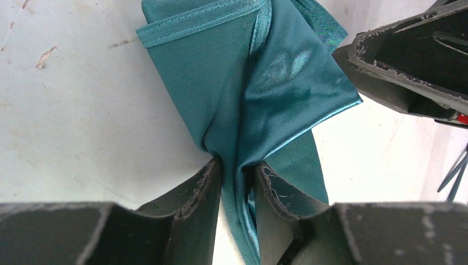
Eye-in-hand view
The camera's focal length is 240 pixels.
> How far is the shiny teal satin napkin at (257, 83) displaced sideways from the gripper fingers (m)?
0.014m to the right
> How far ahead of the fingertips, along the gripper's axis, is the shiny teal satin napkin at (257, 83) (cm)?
~2.8cm
